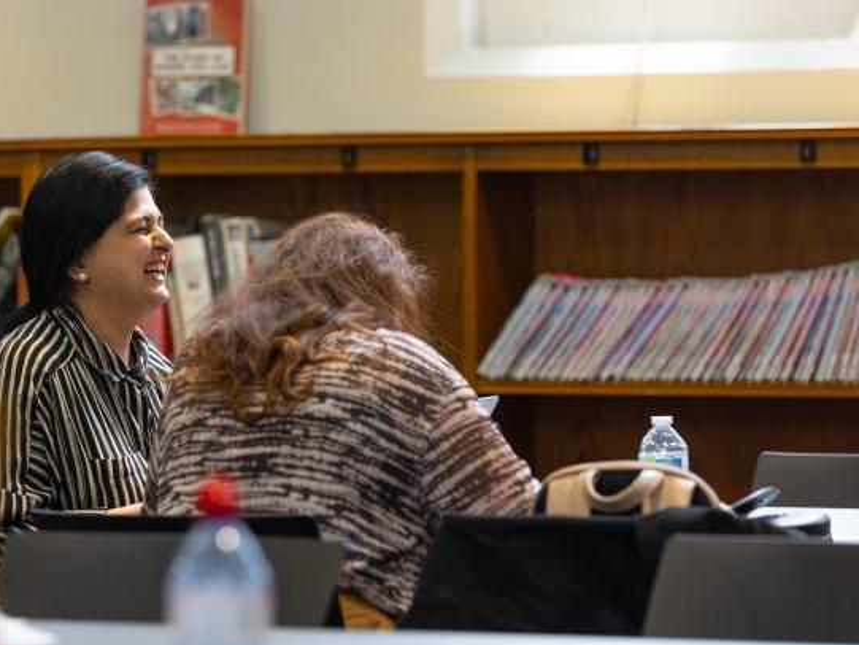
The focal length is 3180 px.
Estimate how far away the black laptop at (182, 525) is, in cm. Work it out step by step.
Endpoints: (31, 521), (318, 526)
Physical size: about 35.7 cm
Size in the image = sqrt((318 - 31)^2 + (526 - 521)^2) = 287 px
Depth = focal length * physical size / size in the image = 3180 * 35.7 / 287 = 395.6 cm
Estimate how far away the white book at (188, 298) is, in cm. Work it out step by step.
Endpoints: (181, 236), (180, 344)
Physical size: about 26.9 cm
Size in the image = sqrt((181 - 180)^2 + (344 - 236)^2) = 108 px
Depth = focal length * physical size / size in the image = 3180 * 26.9 / 108 = 792.1 cm
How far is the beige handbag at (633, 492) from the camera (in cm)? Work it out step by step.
Endpoints: (537, 503), (718, 495)
Physical size: about 22.7 cm
Size in the image = sqrt((718 - 537)^2 + (503 - 495)^2) = 181 px
Depth = focal length * physical size / size in the image = 3180 * 22.7 / 181 = 398.8 cm
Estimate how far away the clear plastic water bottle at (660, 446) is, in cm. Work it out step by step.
Endpoints: (663, 415), (663, 465)
Physical size: about 10.3 cm
Size in the image = 465 - 415 = 50 px
Depth = focal length * physical size / size in the image = 3180 * 10.3 / 50 = 655.1 cm
